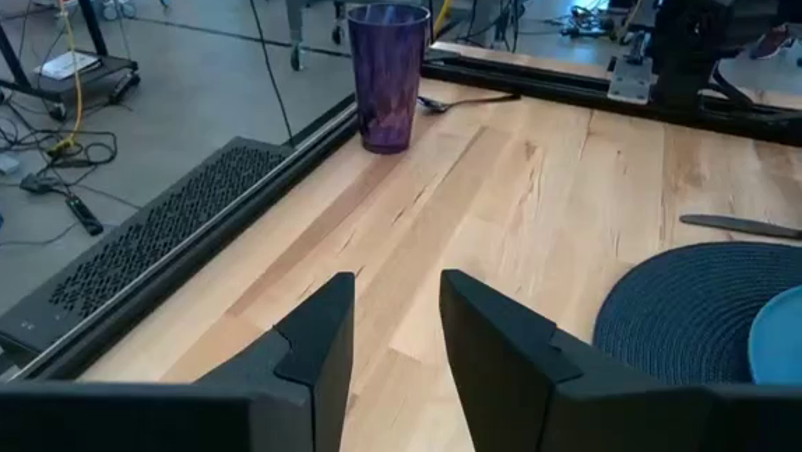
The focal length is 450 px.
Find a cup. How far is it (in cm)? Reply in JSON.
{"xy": [384, 98], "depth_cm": 52.0}
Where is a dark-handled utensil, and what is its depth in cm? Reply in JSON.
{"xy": [756, 227], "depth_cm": 44.1}
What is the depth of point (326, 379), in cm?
6.5
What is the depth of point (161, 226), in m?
0.812
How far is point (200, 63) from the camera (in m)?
3.222
